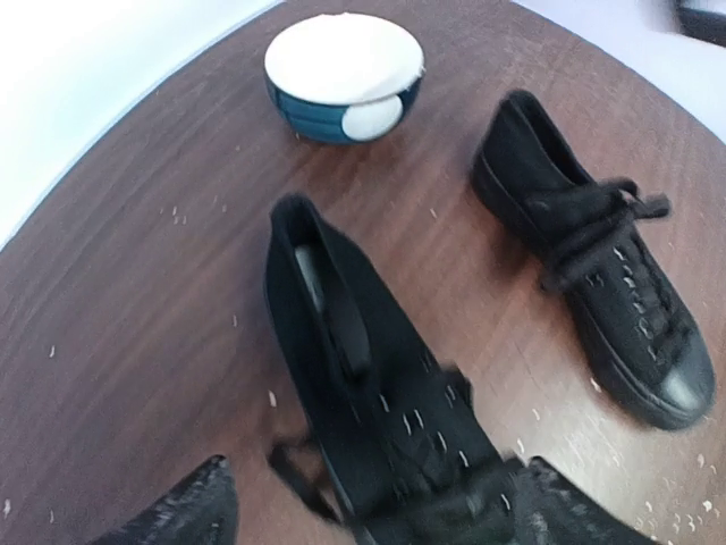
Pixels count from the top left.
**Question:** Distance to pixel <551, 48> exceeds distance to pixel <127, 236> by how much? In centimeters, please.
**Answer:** 9.7

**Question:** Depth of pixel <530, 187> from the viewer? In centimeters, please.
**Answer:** 21.3

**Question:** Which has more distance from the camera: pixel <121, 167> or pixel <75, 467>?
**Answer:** pixel <121, 167>

